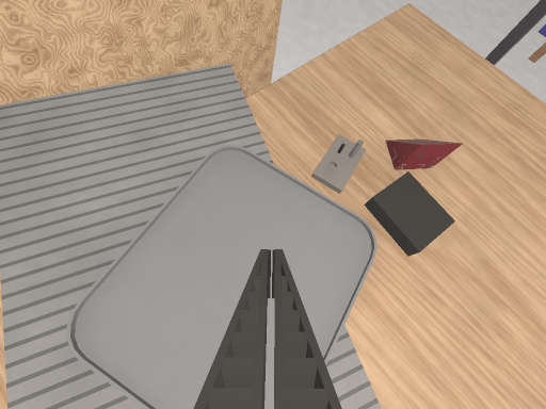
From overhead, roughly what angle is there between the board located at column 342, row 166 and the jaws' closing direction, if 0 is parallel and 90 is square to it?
approximately 58°
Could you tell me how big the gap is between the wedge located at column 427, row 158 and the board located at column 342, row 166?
approximately 0.037 m
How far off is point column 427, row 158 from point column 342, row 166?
approximately 0.105 m
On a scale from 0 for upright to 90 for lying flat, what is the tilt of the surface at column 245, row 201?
approximately 90°
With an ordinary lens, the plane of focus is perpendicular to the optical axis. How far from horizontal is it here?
approximately 23°
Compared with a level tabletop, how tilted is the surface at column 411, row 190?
approximately 0°
